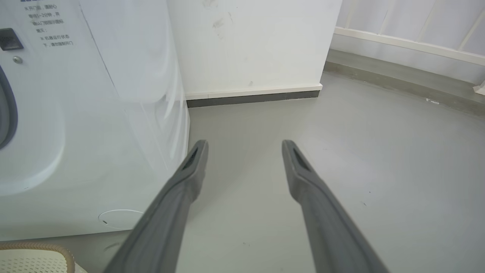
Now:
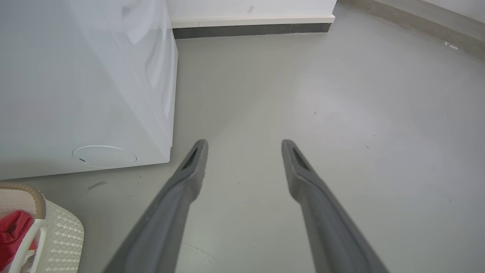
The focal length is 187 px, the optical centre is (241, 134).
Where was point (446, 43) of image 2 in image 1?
[427, 99]
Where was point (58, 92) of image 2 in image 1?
[103, 169]
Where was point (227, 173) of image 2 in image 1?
[234, 232]
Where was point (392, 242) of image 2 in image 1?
out of view
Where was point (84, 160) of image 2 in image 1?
[106, 222]
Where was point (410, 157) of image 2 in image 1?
[407, 211]
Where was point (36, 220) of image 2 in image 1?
out of view
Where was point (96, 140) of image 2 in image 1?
[121, 204]
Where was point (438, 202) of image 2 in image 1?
[442, 256]
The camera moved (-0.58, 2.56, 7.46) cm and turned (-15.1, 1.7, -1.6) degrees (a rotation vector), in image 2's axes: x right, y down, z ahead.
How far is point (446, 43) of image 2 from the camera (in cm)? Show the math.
Match in image 1: (427, 99)
Lens distortion: too large to triangulate
Estimated depth: about 84.3 cm
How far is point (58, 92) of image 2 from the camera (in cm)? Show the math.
Match in image 1: (103, 169)
Lens distortion: too large to triangulate
Estimated depth: about 23.4 cm
